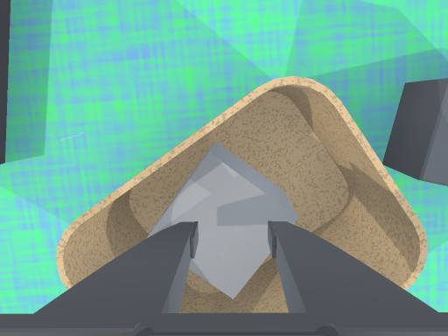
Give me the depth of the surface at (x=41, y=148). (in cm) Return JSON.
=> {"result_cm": 22.0}
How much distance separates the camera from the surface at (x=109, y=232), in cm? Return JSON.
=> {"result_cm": 18.4}
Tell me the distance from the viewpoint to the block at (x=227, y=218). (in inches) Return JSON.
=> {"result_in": 6.7}
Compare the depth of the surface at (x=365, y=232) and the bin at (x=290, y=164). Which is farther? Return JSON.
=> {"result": "bin at (x=290, y=164)"}
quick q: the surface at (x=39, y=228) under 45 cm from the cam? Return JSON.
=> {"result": true}
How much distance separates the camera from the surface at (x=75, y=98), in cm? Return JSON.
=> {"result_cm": 21.5}
